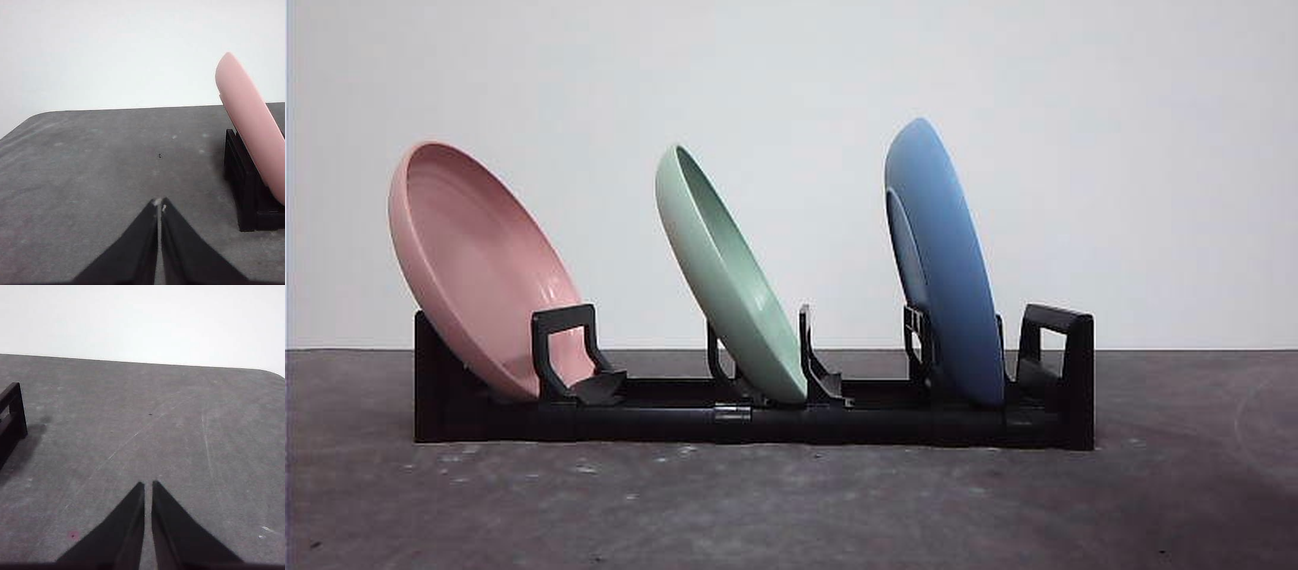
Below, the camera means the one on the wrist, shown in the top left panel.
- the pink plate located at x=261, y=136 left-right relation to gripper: right
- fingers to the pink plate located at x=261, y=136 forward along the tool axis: 112 millimeters
